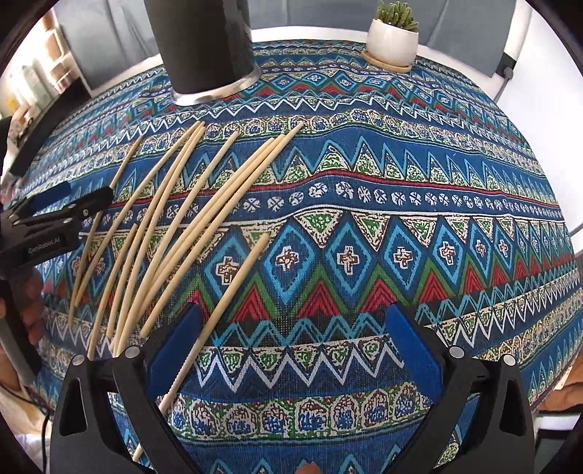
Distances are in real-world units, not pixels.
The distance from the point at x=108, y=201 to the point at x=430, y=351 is 23.6 centimeters.
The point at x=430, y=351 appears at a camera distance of 6.5 centimeters.
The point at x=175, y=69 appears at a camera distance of 15.9 centimeters.
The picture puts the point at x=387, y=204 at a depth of 13.9 centimeters.
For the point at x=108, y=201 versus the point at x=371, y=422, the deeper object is the point at x=108, y=201.
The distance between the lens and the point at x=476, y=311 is 10.6 centimeters.
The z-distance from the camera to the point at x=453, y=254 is 12.3 centimeters.
